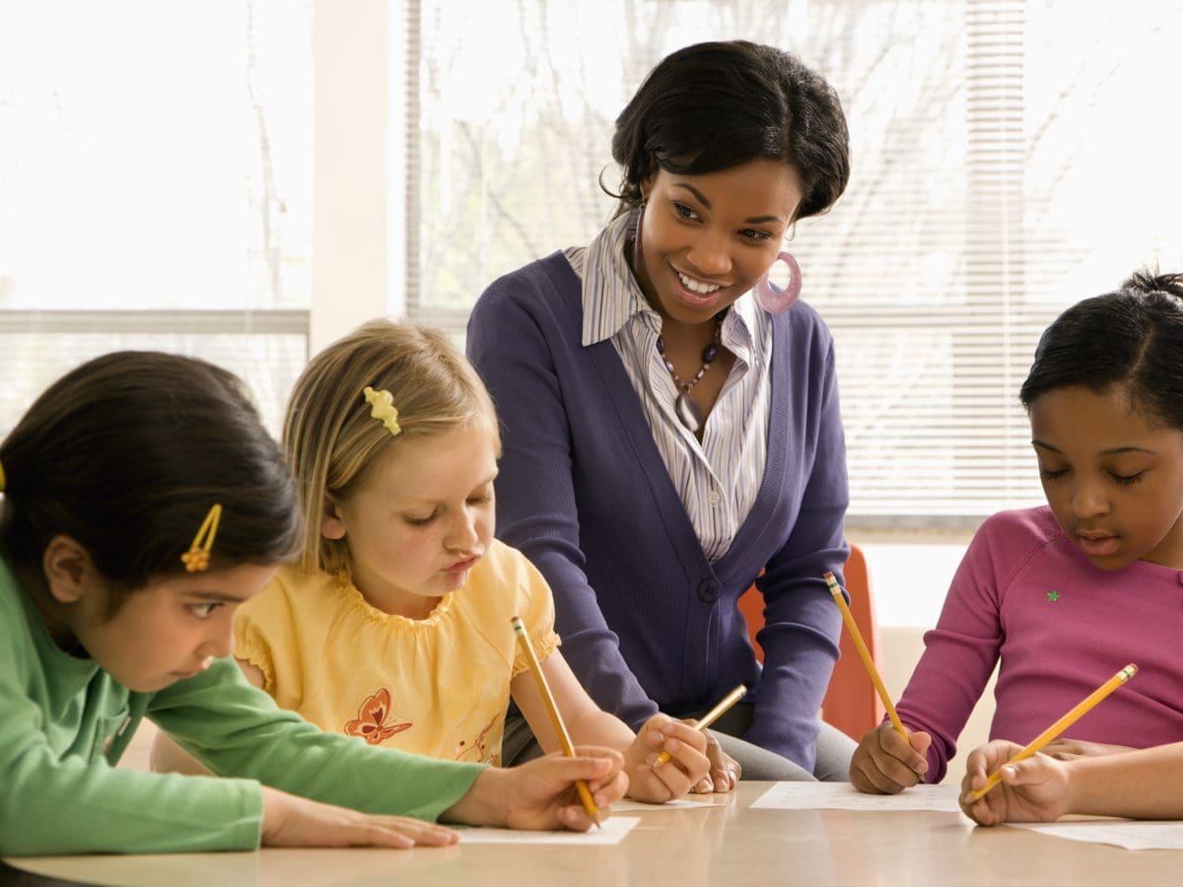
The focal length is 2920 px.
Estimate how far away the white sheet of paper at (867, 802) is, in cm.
195.4
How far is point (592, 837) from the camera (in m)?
1.786
